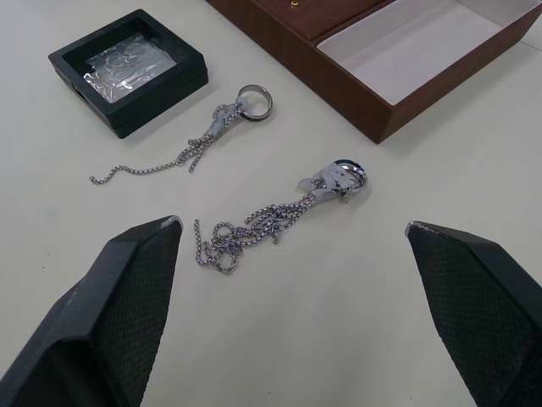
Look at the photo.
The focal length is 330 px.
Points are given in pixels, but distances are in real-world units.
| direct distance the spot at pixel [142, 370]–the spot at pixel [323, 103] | 177 millimeters |
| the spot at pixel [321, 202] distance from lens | 171 millimeters |
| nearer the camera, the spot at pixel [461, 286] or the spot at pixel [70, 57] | the spot at pixel [461, 286] |
